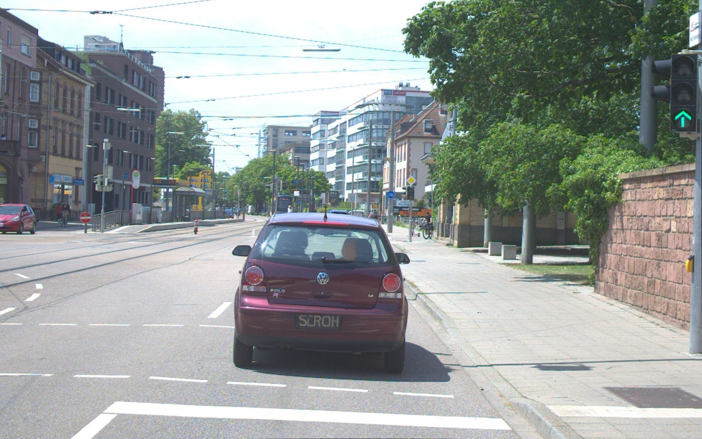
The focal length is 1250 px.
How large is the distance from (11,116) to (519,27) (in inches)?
2395

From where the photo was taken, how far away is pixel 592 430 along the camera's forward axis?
27.6ft

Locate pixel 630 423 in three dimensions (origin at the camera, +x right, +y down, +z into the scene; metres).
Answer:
(1.98, 1.46, 8.84)

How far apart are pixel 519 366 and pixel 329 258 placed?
8.55 ft

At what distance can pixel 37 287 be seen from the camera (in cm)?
2255

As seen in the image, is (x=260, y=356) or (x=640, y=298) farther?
(x=640, y=298)

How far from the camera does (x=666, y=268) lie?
17623 mm

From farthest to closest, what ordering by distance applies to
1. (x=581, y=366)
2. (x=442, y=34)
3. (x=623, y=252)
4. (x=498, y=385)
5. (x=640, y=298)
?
(x=442, y=34) > (x=623, y=252) > (x=640, y=298) > (x=581, y=366) > (x=498, y=385)

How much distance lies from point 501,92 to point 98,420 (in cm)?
2001

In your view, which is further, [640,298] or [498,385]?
[640,298]

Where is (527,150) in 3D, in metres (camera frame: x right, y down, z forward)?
(5.69, -2.03, 39.82)

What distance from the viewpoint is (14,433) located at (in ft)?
26.7

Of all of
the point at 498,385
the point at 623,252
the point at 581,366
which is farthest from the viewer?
the point at 623,252

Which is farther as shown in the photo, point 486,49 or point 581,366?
point 486,49

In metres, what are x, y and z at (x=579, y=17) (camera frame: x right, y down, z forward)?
(4.10, -3.48, 22.25)

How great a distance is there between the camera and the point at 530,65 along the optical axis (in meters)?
25.3

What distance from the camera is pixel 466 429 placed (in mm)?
9001

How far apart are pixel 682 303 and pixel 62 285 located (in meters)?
11.9

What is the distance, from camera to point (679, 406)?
9.80m

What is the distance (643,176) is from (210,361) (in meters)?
9.15

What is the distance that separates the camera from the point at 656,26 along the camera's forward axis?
25.8 m

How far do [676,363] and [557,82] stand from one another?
51.4 ft

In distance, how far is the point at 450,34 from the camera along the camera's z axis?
26387 mm
